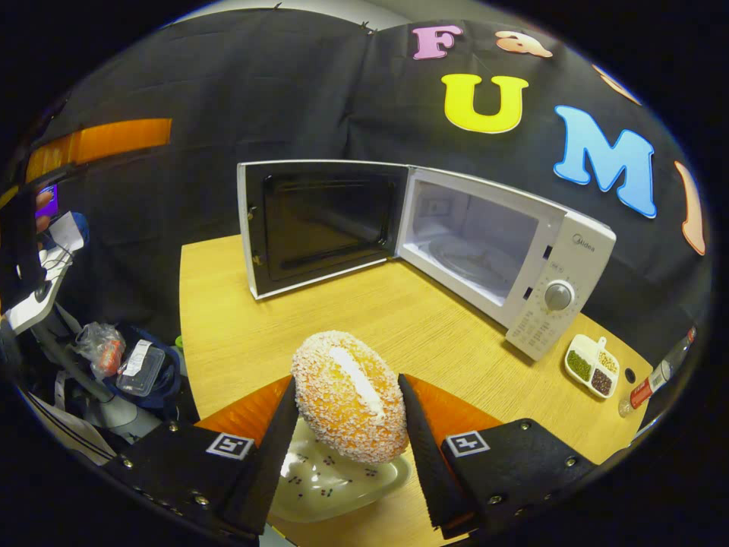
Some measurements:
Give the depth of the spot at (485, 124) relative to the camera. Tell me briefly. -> Close to 22.3 inches.
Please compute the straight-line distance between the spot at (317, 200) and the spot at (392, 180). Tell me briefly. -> Approximately 6.8 inches.
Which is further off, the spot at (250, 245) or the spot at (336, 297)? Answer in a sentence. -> The spot at (336, 297) sits farther back.
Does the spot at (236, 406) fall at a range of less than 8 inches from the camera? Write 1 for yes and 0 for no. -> 1
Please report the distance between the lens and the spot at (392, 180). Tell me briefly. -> 17.4 inches, roughly.
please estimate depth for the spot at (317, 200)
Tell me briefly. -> 14.1 inches from the camera.
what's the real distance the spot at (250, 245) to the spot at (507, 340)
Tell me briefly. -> Close to 16.8 inches.
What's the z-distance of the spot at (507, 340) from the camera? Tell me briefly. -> Roughly 13.0 inches.
